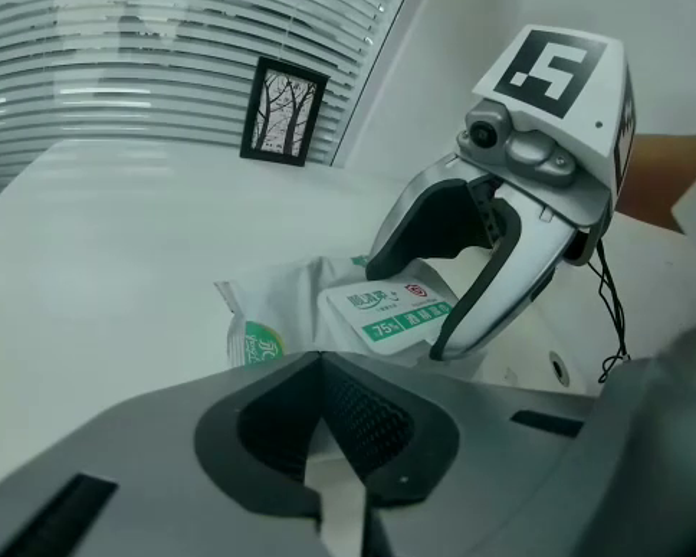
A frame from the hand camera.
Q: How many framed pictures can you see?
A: One
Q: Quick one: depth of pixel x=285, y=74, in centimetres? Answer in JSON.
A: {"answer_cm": 23.2}
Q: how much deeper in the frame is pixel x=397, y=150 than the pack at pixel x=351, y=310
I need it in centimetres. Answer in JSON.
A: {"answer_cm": 32.5}
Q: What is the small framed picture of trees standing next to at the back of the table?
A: The window blinds
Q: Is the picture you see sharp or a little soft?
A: It is a little soft and hazy, with a greenish tint.
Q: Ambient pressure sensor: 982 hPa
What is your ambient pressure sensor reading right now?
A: My ambient pressure sensor reads 982 hPa.
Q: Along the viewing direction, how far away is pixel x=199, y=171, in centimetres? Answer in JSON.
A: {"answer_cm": 23.0}
